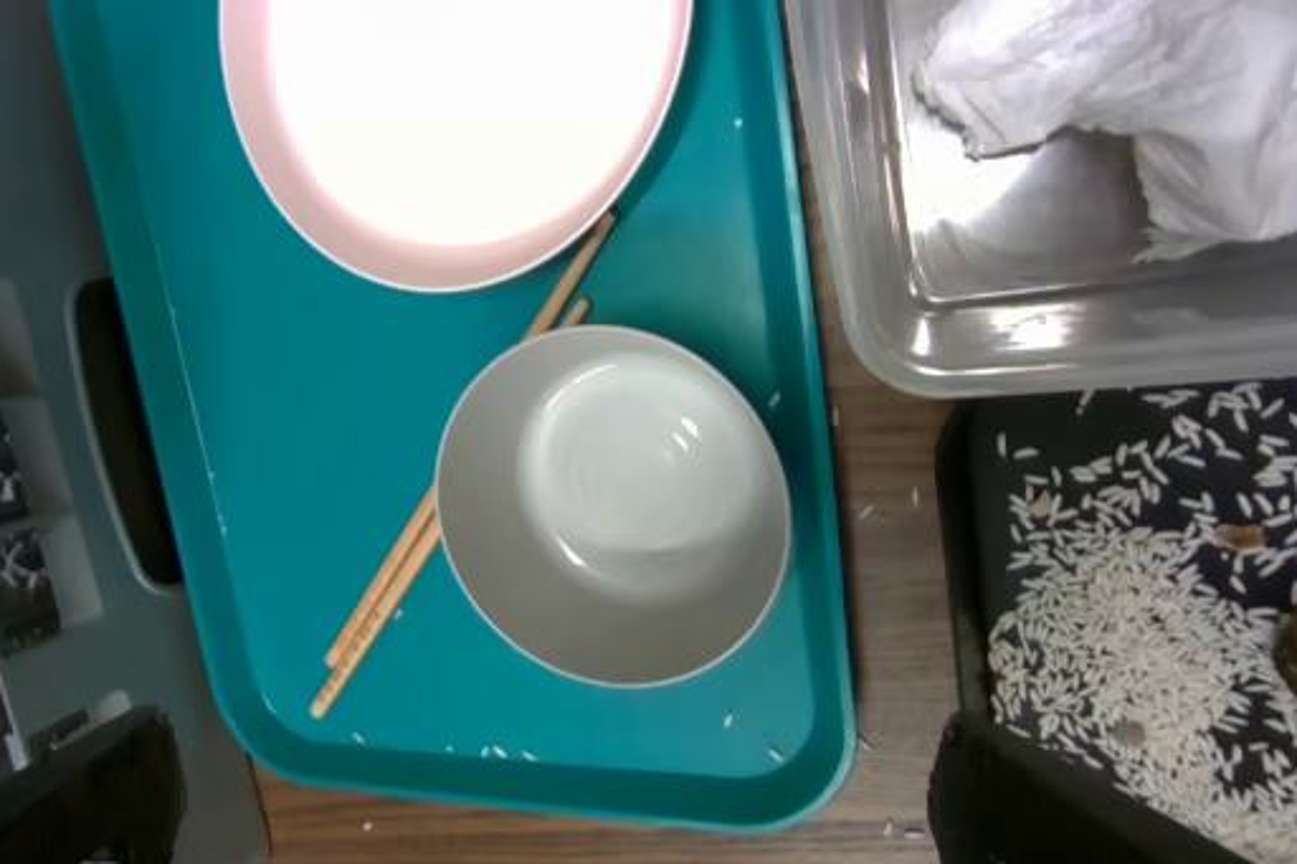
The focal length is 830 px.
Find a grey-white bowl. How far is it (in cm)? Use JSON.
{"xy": [614, 497], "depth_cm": 30.8}
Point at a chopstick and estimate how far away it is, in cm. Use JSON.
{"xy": [353, 629], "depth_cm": 37.7}
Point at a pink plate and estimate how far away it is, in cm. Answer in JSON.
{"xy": [449, 117], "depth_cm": 30.6}
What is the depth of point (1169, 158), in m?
0.192
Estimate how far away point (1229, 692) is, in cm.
24.2
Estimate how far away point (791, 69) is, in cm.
25.3
